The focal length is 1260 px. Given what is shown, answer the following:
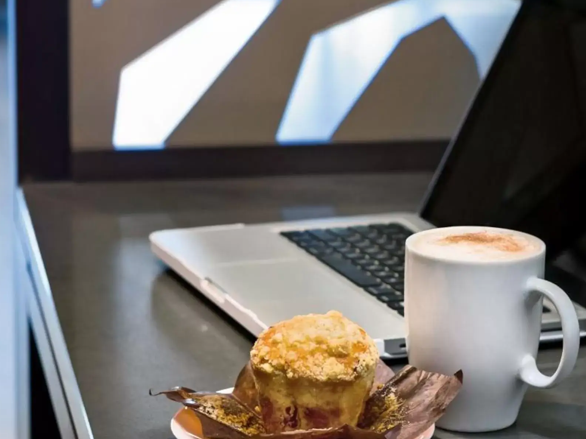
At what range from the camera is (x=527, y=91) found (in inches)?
45.6

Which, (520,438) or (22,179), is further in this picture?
(22,179)

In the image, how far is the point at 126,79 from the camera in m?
1.43

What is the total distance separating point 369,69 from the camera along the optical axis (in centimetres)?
148

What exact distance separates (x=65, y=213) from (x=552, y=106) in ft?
1.69

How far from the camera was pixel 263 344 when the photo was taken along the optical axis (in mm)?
715

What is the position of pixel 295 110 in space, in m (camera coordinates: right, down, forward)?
(0.00, -0.13, 1.47)

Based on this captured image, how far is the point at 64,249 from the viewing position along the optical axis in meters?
1.17

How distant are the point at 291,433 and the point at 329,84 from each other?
33.2 inches

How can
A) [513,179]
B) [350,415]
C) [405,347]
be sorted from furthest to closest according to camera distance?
[513,179] → [405,347] → [350,415]

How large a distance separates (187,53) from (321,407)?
31.7 inches

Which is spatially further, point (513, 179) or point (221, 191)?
point (221, 191)

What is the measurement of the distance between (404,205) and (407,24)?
0.80 feet

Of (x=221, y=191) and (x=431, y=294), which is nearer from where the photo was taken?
(x=431, y=294)

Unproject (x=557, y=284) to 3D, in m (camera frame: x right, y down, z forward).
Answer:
(0.21, 0.05, 1.01)

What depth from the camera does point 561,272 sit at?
101 centimetres

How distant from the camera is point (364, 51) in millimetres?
1471

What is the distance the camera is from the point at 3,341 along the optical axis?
207cm

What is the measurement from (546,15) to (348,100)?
0.36 m

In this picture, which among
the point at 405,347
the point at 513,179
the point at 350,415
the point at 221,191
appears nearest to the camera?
the point at 350,415

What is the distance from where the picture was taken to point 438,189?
1.22 m

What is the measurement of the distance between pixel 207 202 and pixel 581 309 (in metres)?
0.54

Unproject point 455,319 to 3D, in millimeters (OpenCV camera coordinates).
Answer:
(96, 59, 739)
